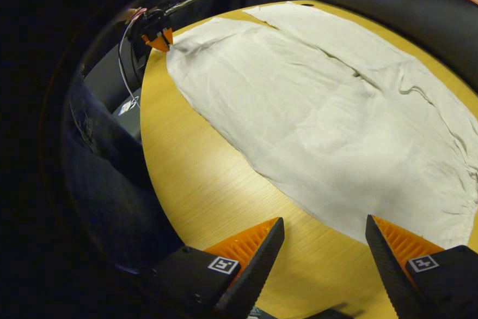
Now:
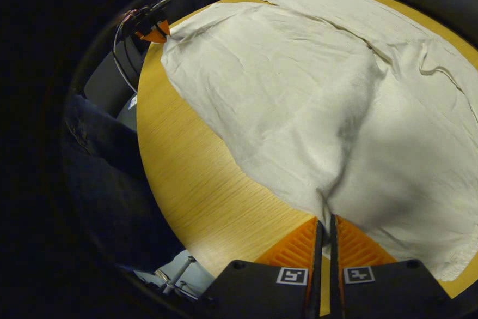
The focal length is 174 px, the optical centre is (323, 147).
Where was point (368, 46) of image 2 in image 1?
[356, 73]
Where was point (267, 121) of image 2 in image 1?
[274, 131]
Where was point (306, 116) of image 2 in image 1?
[307, 128]
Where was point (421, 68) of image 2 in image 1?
[399, 89]
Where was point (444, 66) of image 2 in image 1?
[418, 85]
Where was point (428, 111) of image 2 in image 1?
[404, 123]
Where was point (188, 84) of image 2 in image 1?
[196, 94]
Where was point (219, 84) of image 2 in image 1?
[229, 97]
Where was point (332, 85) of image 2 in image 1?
[327, 103]
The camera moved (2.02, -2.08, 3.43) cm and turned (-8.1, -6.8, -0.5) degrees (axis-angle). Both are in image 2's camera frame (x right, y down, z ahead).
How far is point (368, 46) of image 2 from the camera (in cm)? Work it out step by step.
Match in image 1: (356, 73)
Lens distortion: too large to triangulate
Depth: about 18.7 cm
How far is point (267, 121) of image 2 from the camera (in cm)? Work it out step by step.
Match in image 1: (274, 131)
Lens distortion: small
Corrected for the turn = (274, 131) rotated by (8.1, 6.8, 0.5) degrees = (295, 106)
Disparity in x = 295 - 267 = 28 px
Pixels from centre = 295 - 323 = -28 px
Depth = (focal length * move right - pixels from centre * move ahead) / disparity = (174 * 2.02 - (-28) * 3.43) / 28 = (351.48 - (-96.04)) / 28 = 447.52 / 28 = 16.0 cm
